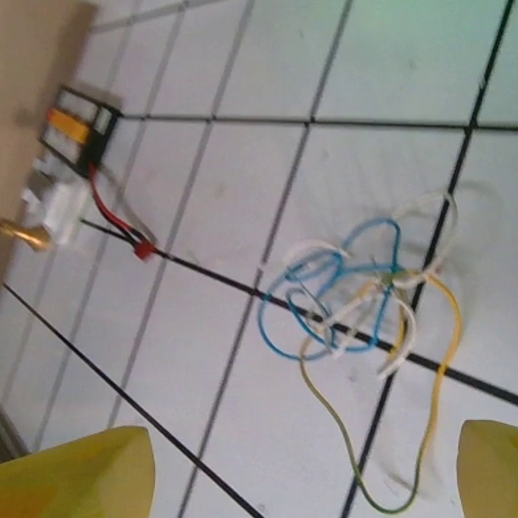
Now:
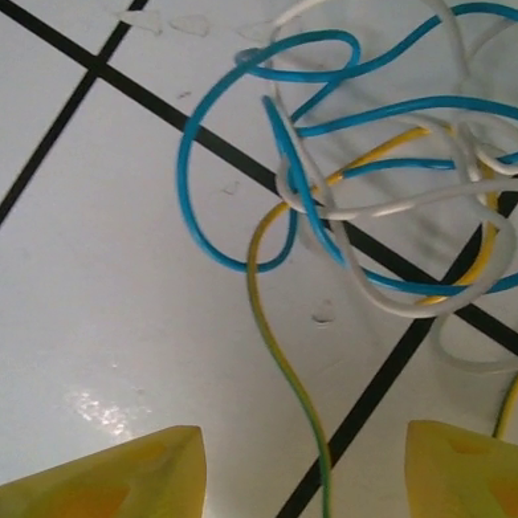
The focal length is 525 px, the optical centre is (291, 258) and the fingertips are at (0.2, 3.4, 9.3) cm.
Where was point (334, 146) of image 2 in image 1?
[340, 295]
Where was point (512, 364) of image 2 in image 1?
[432, 377]
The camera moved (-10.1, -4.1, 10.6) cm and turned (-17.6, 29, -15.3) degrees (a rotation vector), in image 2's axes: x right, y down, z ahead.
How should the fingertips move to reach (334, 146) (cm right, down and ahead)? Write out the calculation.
Same point in image 1: (340, 295)
Lens distortion: small
Without the rotation = (340, 295) rotated by (17.6, -29, 15.3) degrees = (70, 99)
Shift in x = 70 - 334 = -264 px
Pixels from centre = 70 - 291 = -221 px
Depth = (focal length × move right - pixels from centre × move ahead) / shift = (525 × (-10.1) - (-221) × 10.6) / (-264) = (-5302.5 - (-2342.6)) / (-264) = -2959.9 / (-264) = 11.2 cm
Right of the camera = (x - centre x) × depth / focal length = (334 - 291) × 11.2 / 525 = 0.9 cm
Down from the camera = (y - centre y) × depth / focal length = (146 - 258) × 11.2 / 525 = -2.4 cm
From the fingertips = (right, down, depth) - fingertips = (0.9, -2.4, 11.2) - (0.2, 3.4, 9.3) = (0.7, -5.8, 1.9) cm
Between the fingers? no
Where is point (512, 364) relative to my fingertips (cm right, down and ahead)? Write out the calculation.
Same point in image 1: (432, 377)
Lens distortion: small
Without the rotation = (432, 377) rotated by (17.6, -29, 15.3) degrees = (147, 208)
Shift in x = 147 - 512 = -365 px
Pixels from centre = 147 - 291 = -144 px
Depth = (focal length × move right - pixels from centre × move ahead) / shift = (525 × (-10.1) - (-144) × 10.6) / (-365) = (-5302.5 - (-1526.4)) / (-365) = -3776.1 / (-365) = 10.3 cm
Right of the camera = (x - centre x) × depth / focal length = (512 - 291) × 10.3 / 525 = 4.3 cm
Down from the camera = (y - centre y) × depth / focal length = (364 - 258) × 10.3 / 525 = 2.1 cm
From the fingertips = (right, down, depth) - fingertips = (4.3, 2.1, 10.3) - (0.2, 3.4, 9.3) = (4.1, -1.3, 1.0) cm
Between the fingers? no
